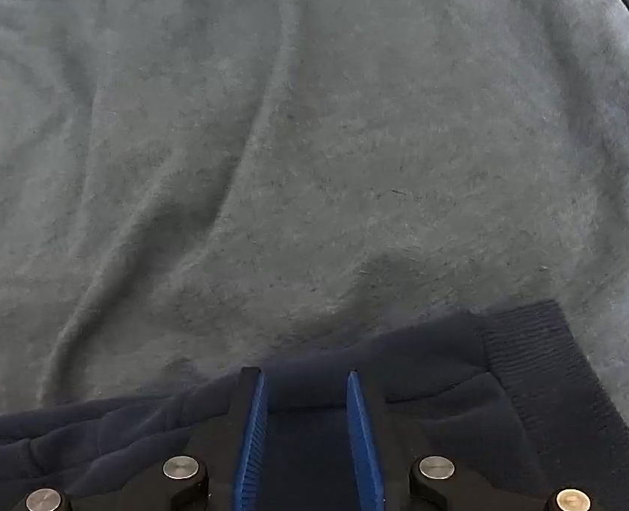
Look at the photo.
Which is at a greater distance from the camera, the surface at <84, 292> or the grey-blue blanket located at <263, 77>? Don't guess: give None if it isn't shown.
grey-blue blanket located at <263, 77>
Identify the one closer to the camera: the surface at <565, 503> or the ribbed cuff. Don't guess: give None if it isn't shown.
surface at <565, 503>
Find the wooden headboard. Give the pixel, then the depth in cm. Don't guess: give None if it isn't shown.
None
Please compute the straight-line distance between the surface at <620, 502> and the surface at <433, 250>. Use cm. No need to be exact. Just the number.
11
